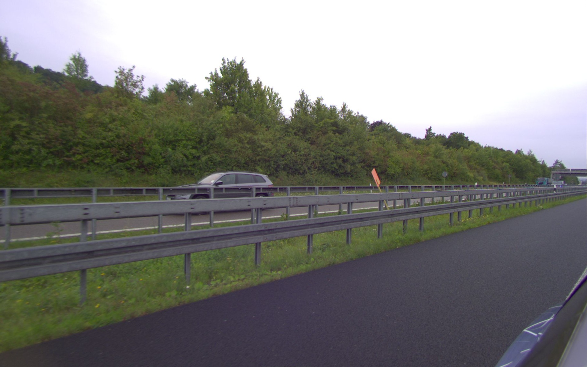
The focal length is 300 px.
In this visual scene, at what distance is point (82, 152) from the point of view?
60.2 ft

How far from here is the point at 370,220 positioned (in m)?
7.05

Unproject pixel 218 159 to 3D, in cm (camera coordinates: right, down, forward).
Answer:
(-538, -149, 2293)

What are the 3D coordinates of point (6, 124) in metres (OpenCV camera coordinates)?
(-14.67, -2.79, 15.74)

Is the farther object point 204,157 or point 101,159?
point 204,157

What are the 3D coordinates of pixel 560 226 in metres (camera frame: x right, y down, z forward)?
(9.19, 1.51, 10.28)

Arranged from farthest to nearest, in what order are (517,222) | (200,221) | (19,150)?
1. (19,150)
2. (517,222)
3. (200,221)

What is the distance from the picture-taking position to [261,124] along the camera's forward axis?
2778 cm

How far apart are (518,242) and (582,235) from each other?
273 cm

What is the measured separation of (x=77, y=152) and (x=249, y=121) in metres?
13.6

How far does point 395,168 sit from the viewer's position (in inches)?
1567

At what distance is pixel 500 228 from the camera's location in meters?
9.58

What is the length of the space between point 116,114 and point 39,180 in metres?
5.72

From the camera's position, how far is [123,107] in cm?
1979

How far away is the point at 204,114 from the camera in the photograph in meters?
23.8

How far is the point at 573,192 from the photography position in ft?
90.5

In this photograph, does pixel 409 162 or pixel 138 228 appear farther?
pixel 409 162

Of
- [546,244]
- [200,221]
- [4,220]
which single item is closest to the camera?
[4,220]

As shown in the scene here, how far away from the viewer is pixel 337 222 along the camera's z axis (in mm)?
6388

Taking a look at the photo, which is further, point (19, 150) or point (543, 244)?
point (19, 150)

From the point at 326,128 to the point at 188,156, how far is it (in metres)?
16.4

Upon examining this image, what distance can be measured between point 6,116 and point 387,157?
117ft

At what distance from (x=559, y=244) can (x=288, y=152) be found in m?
22.1
